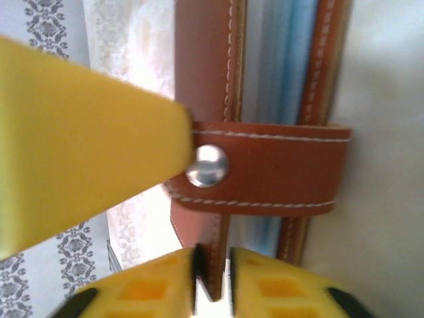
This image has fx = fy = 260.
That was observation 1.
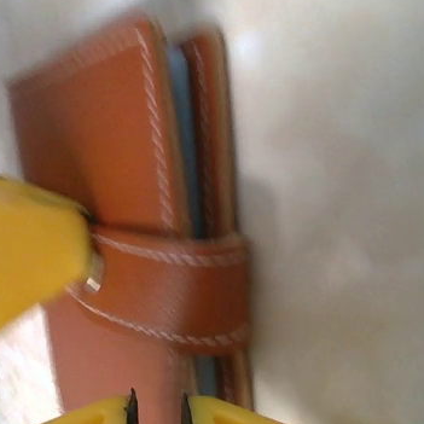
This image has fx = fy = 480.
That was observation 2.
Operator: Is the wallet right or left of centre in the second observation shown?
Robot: Left
